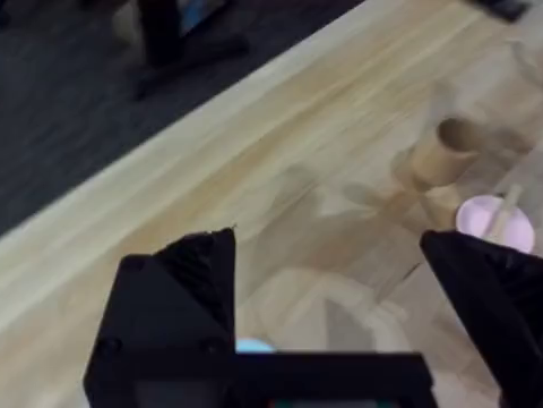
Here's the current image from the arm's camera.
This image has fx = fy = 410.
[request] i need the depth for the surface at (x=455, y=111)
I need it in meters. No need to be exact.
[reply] 0.55 m
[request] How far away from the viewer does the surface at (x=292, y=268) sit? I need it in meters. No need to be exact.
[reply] 0.44 m
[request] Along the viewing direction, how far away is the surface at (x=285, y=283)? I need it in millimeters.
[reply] 429 mm
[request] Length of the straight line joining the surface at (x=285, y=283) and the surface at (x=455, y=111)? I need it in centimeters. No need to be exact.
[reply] 32 cm
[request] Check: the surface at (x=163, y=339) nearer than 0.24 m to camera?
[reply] Yes
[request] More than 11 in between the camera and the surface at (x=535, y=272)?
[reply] No
